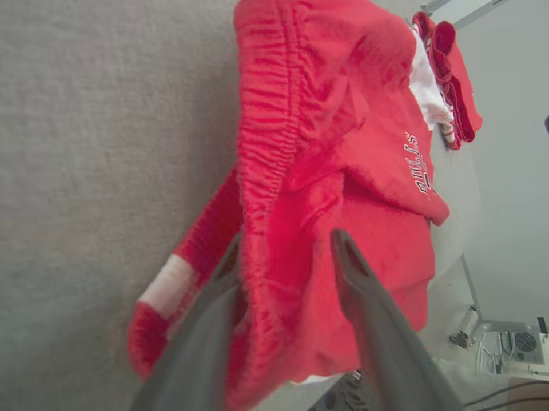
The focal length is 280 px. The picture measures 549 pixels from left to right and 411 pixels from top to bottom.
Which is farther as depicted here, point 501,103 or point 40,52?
point 501,103

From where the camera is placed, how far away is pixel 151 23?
12.7 centimetres

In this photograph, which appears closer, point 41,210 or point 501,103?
point 41,210

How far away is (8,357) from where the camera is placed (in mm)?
83

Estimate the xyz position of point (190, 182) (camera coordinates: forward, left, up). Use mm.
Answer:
(122, 35, 9)

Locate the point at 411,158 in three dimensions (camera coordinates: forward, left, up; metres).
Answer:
(0.216, -0.108, 0.037)

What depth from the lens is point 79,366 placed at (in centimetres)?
9.2

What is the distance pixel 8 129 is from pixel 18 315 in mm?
57

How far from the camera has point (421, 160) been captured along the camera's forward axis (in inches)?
9.06

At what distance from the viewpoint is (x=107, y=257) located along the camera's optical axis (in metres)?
0.101

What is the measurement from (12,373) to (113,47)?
116 millimetres

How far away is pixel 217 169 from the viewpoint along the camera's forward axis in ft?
0.430

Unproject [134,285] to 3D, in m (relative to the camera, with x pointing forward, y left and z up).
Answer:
(0.105, 0.050, -0.028)

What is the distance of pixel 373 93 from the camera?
190mm

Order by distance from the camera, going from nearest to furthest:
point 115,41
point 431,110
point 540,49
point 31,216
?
point 31,216 < point 115,41 < point 431,110 < point 540,49

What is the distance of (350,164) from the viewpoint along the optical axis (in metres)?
0.146

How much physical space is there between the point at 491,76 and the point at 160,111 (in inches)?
43.08

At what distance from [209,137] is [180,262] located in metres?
0.057

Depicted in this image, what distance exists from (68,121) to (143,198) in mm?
36

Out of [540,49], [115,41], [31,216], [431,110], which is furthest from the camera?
[540,49]

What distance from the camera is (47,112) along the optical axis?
97 mm

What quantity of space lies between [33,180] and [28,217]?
12 mm

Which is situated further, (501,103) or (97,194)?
(501,103)
